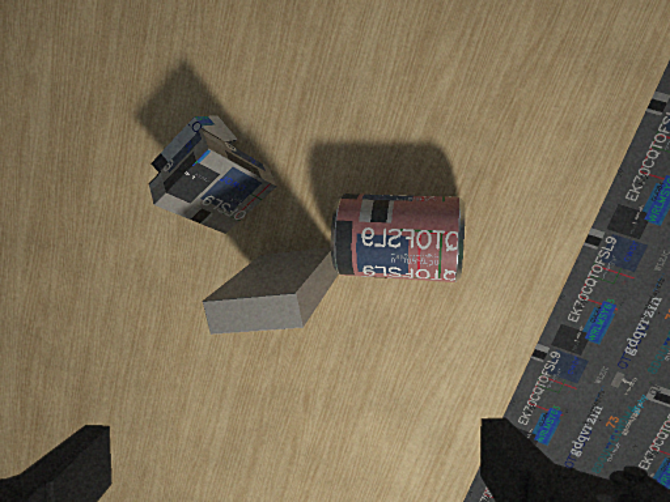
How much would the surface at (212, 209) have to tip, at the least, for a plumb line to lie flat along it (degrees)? 40
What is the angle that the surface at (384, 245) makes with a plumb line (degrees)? 87
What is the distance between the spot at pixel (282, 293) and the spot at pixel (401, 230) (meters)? 0.110
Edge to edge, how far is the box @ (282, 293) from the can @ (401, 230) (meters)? 0.011
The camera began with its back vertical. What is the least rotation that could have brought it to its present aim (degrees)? 70
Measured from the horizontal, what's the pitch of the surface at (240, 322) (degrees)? 0
